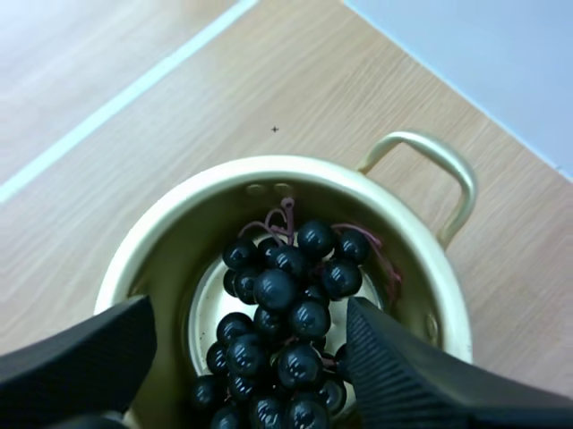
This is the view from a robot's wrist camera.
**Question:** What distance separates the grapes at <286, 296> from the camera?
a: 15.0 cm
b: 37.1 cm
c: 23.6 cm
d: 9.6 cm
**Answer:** a: 15.0 cm

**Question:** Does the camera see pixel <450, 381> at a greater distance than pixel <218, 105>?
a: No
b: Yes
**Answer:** a: No

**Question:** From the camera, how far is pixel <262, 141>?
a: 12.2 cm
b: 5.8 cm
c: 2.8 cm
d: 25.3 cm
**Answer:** d: 25.3 cm

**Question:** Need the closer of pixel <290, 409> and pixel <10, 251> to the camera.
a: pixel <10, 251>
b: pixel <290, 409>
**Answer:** b: pixel <290, 409>

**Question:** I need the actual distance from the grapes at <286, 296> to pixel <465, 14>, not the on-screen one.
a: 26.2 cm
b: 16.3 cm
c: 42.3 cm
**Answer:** a: 26.2 cm

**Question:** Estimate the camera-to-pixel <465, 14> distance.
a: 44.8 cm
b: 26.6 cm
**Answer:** b: 26.6 cm

